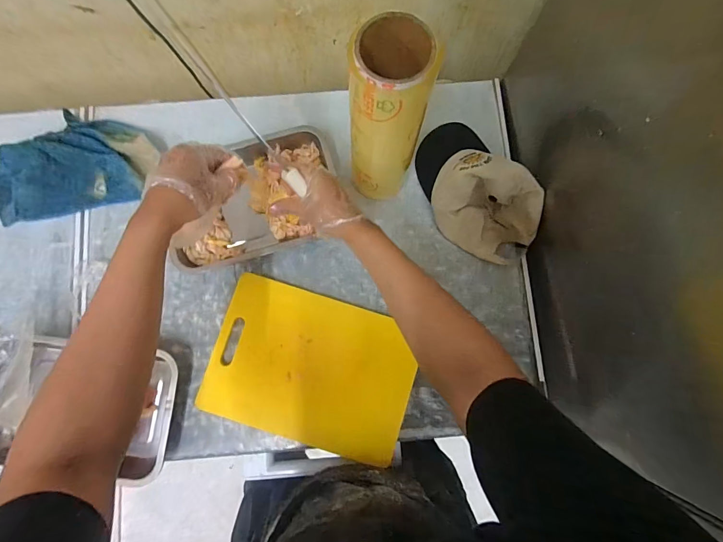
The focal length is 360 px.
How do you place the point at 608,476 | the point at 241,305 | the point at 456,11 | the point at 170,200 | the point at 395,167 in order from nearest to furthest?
the point at 608,476, the point at 170,200, the point at 395,167, the point at 241,305, the point at 456,11

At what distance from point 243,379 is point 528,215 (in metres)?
0.570

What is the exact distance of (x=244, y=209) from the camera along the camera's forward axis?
2.238 feet

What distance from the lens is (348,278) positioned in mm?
656

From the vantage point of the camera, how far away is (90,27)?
704 millimetres

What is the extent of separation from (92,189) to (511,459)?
31.19 inches

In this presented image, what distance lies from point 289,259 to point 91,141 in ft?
1.397

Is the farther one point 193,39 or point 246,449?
point 193,39

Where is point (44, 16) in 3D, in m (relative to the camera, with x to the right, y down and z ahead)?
(-0.601, -0.483, 0.674)

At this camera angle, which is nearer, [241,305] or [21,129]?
[241,305]

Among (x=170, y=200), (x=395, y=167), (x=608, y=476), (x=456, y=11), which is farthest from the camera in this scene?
(x=456, y=11)

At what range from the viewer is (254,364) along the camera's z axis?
24.28 inches

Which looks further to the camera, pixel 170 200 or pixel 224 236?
pixel 224 236

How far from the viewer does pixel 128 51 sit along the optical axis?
76.5cm

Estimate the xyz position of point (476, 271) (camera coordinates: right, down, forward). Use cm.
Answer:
(21.1, 0.2, 65.5)

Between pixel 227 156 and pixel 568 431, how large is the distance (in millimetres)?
457

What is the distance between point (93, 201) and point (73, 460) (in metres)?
0.541

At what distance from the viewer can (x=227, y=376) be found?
61.6 centimetres

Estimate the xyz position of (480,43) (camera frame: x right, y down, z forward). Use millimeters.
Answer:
(279, -535, 834)

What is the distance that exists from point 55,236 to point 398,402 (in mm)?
682

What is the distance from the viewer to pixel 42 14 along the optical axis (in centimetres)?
66.8

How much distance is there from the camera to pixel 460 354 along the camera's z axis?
0.385 meters

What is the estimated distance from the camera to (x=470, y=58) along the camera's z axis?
884mm
